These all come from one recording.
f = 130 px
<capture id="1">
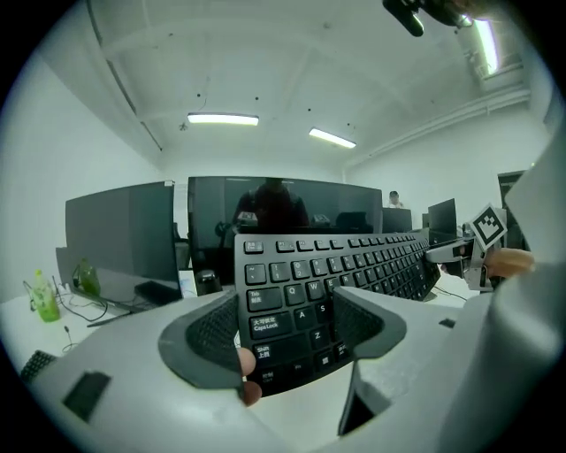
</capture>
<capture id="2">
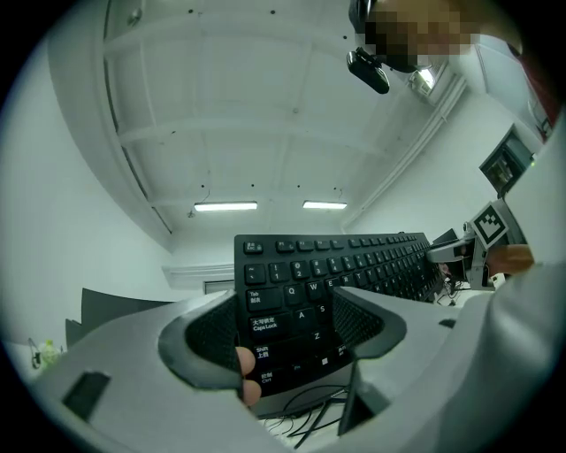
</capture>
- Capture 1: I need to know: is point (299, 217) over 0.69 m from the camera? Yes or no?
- no
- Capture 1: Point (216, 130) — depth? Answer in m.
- Point (216, 130) lies at roughly 2.57 m from the camera.
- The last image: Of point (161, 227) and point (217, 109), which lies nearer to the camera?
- In the comparison between point (161, 227) and point (217, 109), the closer to the camera is point (217, 109).
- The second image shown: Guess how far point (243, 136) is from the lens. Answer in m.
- The depth of point (243, 136) is 1.98 m.
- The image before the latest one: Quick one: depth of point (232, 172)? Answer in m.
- As far as I can tell, point (232, 172) is 3.17 m from the camera.
